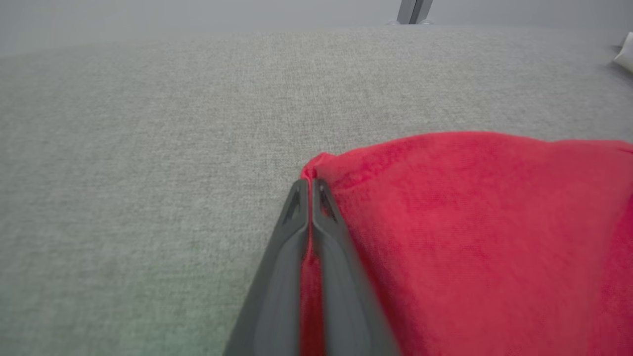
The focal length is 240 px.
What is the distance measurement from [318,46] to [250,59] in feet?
0.171

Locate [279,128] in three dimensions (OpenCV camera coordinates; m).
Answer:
(-0.019, -0.022, 0.127)

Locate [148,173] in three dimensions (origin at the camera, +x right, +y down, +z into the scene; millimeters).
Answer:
(-77, 2, 110)

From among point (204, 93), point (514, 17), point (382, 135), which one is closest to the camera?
point (382, 135)

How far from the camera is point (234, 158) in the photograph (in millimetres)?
114

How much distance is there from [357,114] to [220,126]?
7.4 cm

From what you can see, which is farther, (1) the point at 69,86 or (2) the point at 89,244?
(1) the point at 69,86

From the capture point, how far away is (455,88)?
146 millimetres

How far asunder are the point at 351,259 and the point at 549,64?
209 millimetres

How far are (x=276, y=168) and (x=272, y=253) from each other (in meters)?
0.049

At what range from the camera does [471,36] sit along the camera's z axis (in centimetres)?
19.4

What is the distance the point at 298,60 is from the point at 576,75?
19.2cm

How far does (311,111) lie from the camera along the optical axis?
135 millimetres

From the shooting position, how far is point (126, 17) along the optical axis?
427 mm

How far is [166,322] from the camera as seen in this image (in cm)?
7.5

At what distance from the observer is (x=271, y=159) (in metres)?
0.114

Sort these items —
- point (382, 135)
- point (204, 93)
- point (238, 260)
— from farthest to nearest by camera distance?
1. point (204, 93)
2. point (382, 135)
3. point (238, 260)

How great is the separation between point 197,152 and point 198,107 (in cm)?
3.6

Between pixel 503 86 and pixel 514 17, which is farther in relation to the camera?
pixel 514 17

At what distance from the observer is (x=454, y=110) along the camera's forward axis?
0.134 metres

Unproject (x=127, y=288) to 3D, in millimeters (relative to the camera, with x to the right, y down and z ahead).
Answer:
(-65, 41, 81)

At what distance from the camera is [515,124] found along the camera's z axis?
0.126 m
